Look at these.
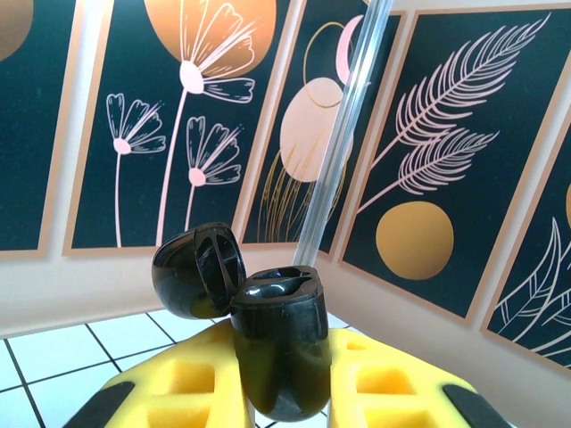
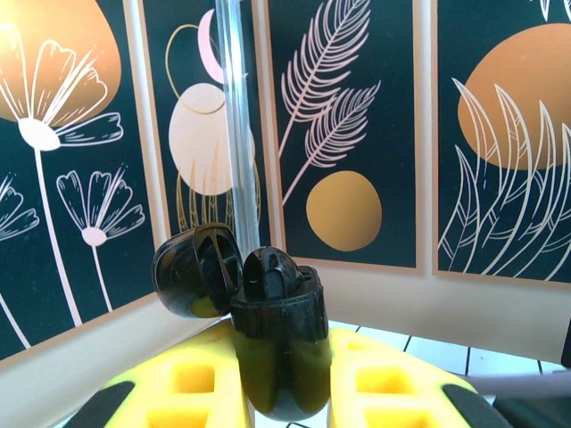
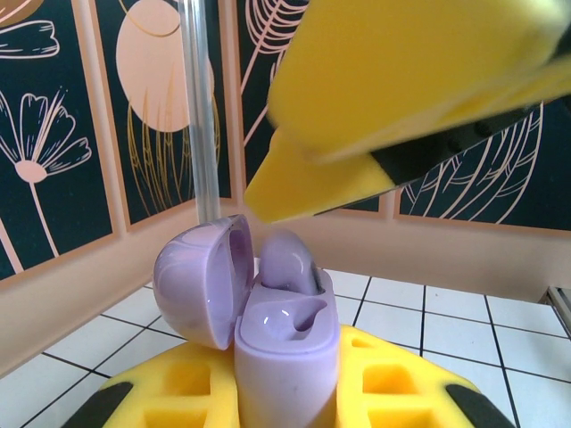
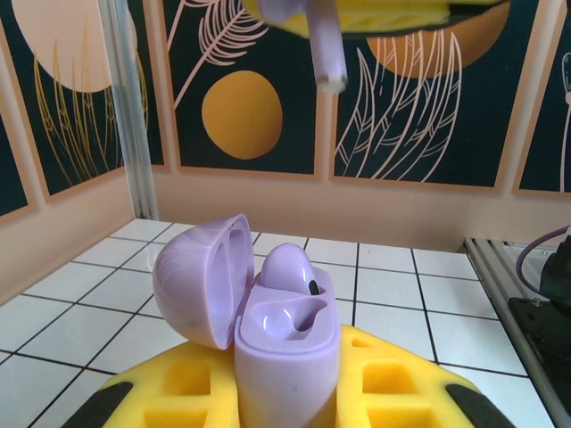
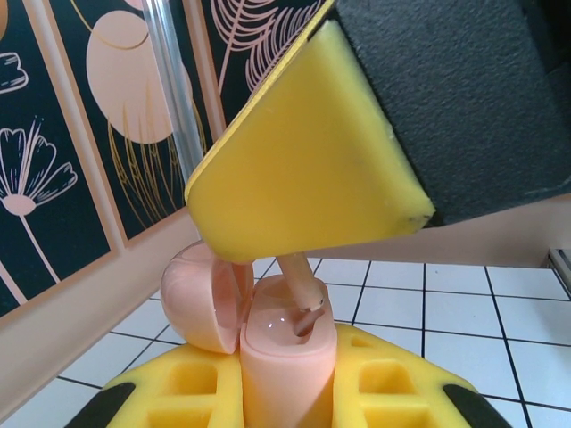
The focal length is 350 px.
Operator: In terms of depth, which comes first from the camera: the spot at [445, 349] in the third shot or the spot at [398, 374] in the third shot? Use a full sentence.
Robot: Comparing the spot at [445, 349] in the third shot with the spot at [398, 374] in the third shot, the nearer to the camera is the spot at [398, 374] in the third shot.
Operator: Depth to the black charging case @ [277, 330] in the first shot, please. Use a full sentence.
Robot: Looking through the camera, the black charging case @ [277, 330] in the first shot is about 6.7 centimeters away.
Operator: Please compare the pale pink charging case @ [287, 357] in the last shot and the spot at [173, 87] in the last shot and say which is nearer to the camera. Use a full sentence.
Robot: Looking at the pale pink charging case @ [287, 357] in the last shot and the spot at [173, 87] in the last shot, the camera sits closer to the pale pink charging case @ [287, 357] in the last shot.
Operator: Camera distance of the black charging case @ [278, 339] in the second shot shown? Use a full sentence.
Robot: In camera coordinates, the black charging case @ [278, 339] in the second shot shown has a depth of 6.8 centimeters.
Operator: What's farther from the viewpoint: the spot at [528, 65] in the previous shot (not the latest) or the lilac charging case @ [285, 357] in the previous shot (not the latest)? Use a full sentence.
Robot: In terms of distance to the camera, between the spot at [528, 65] in the previous shot (not the latest) and the lilac charging case @ [285, 357] in the previous shot (not the latest) the larger belongs to the spot at [528, 65] in the previous shot (not the latest).
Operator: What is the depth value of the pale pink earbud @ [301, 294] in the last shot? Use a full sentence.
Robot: The photo places the pale pink earbud @ [301, 294] in the last shot at a depth of 7.6 centimeters.
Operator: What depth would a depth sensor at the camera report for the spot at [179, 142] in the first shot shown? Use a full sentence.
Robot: From where the picture was taken, the spot at [179, 142] in the first shot shown is about 60.1 centimeters away.
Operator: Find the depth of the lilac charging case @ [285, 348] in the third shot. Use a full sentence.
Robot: The lilac charging case @ [285, 348] in the third shot has a depth from the camera of 5.9 centimeters.
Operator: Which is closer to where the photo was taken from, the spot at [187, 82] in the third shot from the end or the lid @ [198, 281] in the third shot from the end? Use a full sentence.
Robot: Comparing how far the spot at [187, 82] in the third shot from the end and the lid @ [198, 281] in the third shot from the end are from the camera, the nearer is the lid @ [198, 281] in the third shot from the end.
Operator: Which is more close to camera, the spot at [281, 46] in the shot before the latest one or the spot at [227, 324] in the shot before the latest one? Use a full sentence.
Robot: Between the spot at [281, 46] in the shot before the latest one and the spot at [227, 324] in the shot before the latest one, the one closer to the camera is the spot at [227, 324] in the shot before the latest one.
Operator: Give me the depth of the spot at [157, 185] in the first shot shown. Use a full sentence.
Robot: The spot at [157, 185] in the first shot shown sits 59.5 centimeters from the camera.
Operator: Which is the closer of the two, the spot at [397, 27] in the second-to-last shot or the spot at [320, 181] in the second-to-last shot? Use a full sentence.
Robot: Of the spot at [397, 27] in the second-to-last shot and the spot at [320, 181] in the second-to-last shot, the shallower in depth is the spot at [397, 27] in the second-to-last shot.
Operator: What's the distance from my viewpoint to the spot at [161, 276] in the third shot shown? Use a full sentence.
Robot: The z-distance from the camera to the spot at [161, 276] in the third shot shown is 6.5 centimeters.
